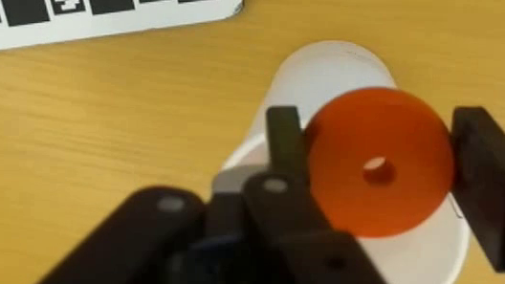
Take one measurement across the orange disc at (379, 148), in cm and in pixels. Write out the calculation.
Real span ≈ 3.5 cm
Endpoints: (373, 88), (389, 235)
Apparent span = √((389 − 373)² + (235 − 88)²) = 148 px
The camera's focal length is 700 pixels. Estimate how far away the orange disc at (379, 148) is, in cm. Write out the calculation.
Distance from the camera = focal length × real span ÷ apparent span = 700 × 3.5 ÷ 148 = 16.6 cm
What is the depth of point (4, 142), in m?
0.365
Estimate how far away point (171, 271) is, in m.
0.110
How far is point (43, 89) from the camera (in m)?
0.351
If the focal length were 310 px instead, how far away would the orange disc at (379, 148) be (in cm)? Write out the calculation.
Distance from the camera = focal length × real span ÷ apparent span = 310 × 3.5 ÷ 148 = 7.3 cm
